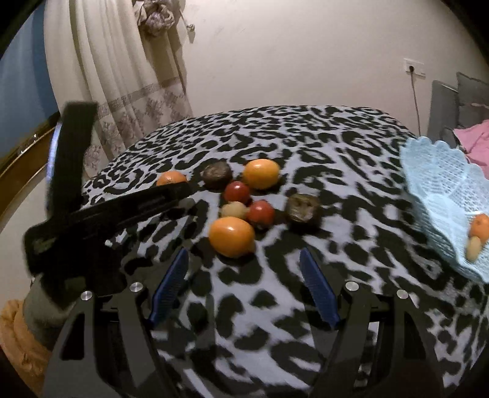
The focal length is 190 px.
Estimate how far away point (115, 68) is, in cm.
55.0
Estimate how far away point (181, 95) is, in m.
1.092
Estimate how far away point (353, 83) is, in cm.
79.4
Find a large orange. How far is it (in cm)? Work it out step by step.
Location: (231, 237)
Opposite edges: (208, 237), (254, 237)
Size in the image = 254 - 208 = 46 px
Physical size: about 4.1 cm
Distance from the camera = focal length * physical size / size in the image = 190 * 4.1 / 46 = 16.9 cm
